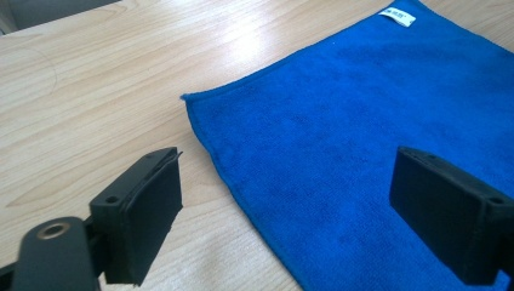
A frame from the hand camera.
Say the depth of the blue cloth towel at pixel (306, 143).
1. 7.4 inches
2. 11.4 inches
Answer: 1
